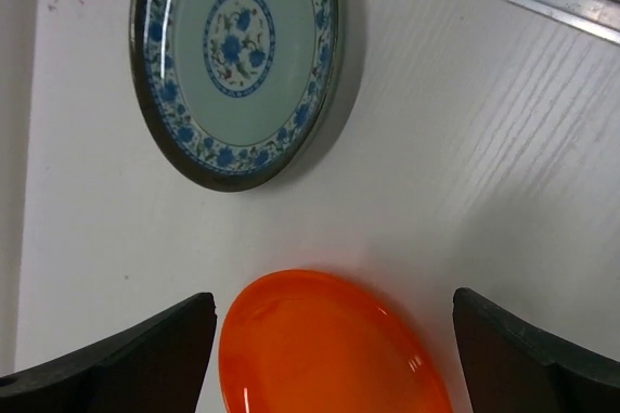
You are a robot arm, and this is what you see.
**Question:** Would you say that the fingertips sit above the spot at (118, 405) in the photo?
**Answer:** Yes

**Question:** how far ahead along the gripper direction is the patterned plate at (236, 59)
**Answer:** ~144 mm

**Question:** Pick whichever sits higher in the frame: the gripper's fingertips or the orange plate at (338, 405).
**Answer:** The gripper's fingertips

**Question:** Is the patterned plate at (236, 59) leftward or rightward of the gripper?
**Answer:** Left

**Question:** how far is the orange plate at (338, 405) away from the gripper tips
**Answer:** ~107 mm

